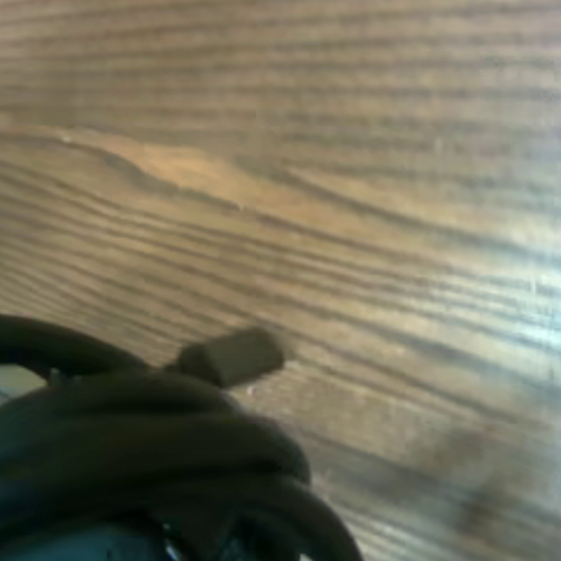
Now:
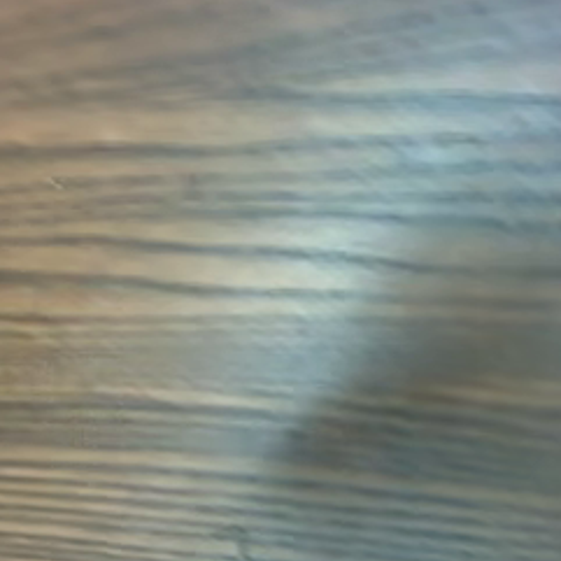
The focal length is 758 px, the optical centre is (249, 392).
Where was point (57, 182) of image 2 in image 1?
[537, 286]
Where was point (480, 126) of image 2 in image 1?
out of view
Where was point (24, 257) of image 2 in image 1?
[477, 342]
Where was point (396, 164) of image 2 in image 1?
out of view
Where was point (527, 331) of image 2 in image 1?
out of view
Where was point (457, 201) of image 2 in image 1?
out of view
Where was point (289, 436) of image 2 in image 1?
out of view
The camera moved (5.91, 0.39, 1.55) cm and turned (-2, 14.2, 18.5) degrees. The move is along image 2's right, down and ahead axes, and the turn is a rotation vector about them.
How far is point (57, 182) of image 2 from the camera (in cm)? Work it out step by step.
Match in image 1: (537, 286)
Lens distortion: small
Without the rotation = (537, 286) rotated by (2, -14.2, -18.5) degrees = (292, 213)
Disparity in x = 292 - 57 = 235 px
Pixels from centre = 292 - 249 = 43 px
Depth = (focal length * move right - pixels from centre * move ahead) / disparity = (758 * 5.91 - 43 * 1.55) / 235 = (4479.78 - 66.65) / 235 = 4413.13 / 235 = 18.8 cm
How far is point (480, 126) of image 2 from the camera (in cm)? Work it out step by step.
Match in image 1: out of view, so can't triangulate
Estimated depth: about 16.1 cm
